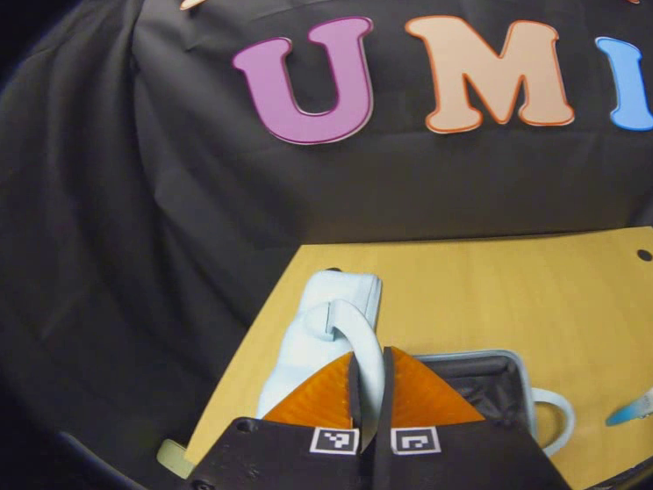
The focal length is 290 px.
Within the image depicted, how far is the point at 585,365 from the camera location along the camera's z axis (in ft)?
0.904

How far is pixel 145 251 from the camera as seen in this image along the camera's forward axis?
710 millimetres

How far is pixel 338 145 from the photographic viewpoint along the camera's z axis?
0.579 meters

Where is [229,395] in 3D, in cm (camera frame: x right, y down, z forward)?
(-20.2, 32.6, 45.0)

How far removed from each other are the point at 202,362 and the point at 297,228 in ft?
2.146

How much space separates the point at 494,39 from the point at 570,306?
62.5cm

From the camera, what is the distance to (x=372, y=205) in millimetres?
666

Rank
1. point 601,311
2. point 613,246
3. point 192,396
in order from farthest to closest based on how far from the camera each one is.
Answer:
point 192,396 → point 613,246 → point 601,311

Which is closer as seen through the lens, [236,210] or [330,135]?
[330,135]

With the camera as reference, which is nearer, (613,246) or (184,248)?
(613,246)

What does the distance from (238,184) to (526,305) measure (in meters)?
0.767

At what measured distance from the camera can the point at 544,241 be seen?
1.830 feet

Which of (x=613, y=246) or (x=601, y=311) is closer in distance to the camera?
(x=601, y=311)

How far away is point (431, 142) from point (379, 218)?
0.253 m

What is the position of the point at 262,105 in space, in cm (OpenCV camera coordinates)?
(-15.7, -34.8, 55.1)

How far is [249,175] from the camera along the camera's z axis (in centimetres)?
69.9

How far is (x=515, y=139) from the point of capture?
44.7 centimetres

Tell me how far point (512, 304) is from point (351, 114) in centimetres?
54.3

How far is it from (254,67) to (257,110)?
118mm

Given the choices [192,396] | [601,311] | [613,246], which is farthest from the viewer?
[192,396]

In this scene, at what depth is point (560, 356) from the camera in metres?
0.319

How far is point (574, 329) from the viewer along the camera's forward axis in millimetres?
342

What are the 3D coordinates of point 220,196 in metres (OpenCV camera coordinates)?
(-0.316, -0.157, 0.777)
